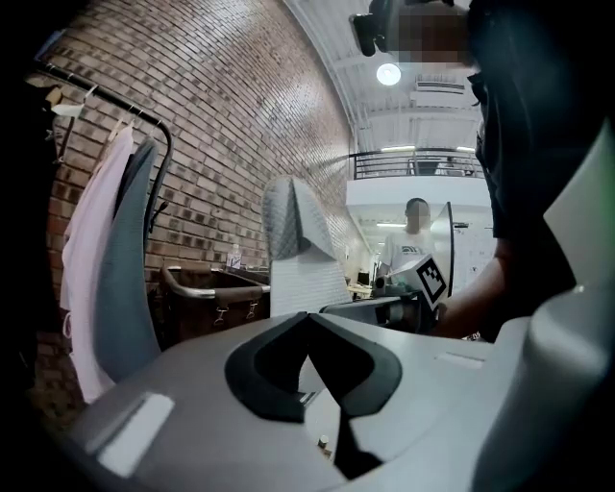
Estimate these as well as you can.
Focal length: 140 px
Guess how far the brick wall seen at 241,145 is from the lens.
31.6 inches
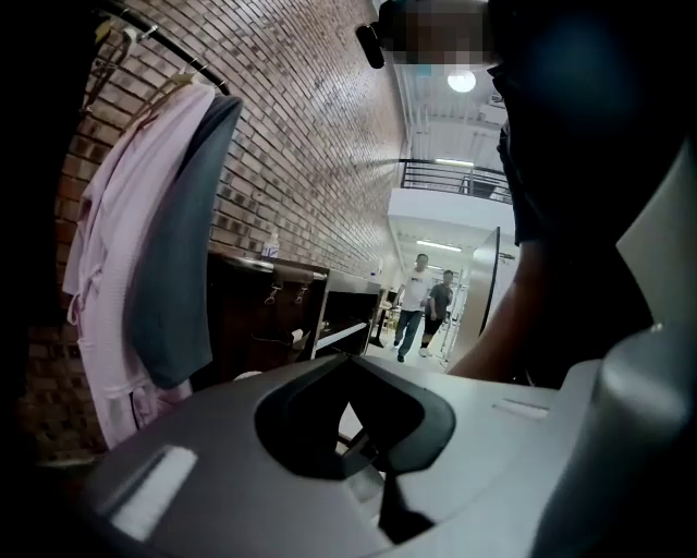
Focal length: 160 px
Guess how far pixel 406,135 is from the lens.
138.7 inches
